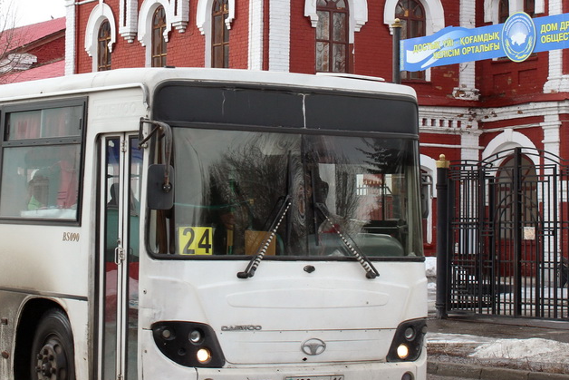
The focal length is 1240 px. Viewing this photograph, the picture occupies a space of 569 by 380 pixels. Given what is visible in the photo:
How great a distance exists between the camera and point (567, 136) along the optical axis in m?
30.6

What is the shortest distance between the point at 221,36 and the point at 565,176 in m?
14.9

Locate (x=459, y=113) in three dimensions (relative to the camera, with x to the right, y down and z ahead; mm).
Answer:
(4558, -1987, 32408)

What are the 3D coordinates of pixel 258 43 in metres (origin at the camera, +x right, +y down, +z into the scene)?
(-0.62, -3.52, 29.56)

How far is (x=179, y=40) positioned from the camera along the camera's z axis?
32.5 meters

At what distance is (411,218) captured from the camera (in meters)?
9.49

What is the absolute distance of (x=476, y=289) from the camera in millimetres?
20036

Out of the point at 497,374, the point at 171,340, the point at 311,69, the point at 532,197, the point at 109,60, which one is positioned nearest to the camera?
the point at 171,340

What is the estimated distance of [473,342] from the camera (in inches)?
645

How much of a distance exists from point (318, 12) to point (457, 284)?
12029mm

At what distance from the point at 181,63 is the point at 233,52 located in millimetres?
2644

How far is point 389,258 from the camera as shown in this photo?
30.3 ft

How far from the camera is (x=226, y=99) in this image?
877 cm

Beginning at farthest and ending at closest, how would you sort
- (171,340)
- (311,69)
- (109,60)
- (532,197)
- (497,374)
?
1. (109,60)
2. (311,69)
3. (532,197)
4. (497,374)
5. (171,340)

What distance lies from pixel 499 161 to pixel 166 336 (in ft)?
80.5

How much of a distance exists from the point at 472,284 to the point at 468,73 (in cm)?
1360

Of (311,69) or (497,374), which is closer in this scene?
(497,374)

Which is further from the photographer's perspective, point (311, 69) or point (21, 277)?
point (311, 69)

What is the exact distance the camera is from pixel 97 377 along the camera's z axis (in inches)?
350

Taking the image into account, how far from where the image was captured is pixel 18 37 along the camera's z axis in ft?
173

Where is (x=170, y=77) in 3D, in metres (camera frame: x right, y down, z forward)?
(-0.79, -0.78, 8.60)

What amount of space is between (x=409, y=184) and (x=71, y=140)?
2.61 meters
